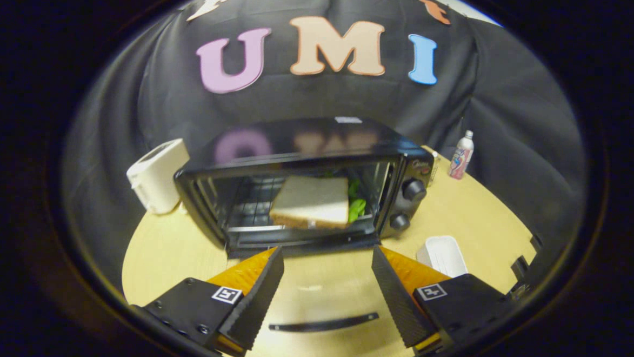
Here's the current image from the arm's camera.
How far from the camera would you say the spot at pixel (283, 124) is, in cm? Close to 30.7cm.
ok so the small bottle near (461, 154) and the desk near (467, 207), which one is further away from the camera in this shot The farther one is the small bottle.
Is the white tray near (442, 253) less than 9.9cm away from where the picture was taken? no
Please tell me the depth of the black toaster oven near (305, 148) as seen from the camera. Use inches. Around 7.9in.
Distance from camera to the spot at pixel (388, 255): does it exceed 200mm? no
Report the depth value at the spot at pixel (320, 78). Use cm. The camera is 52.7cm from the spot at pixel (320, 78).
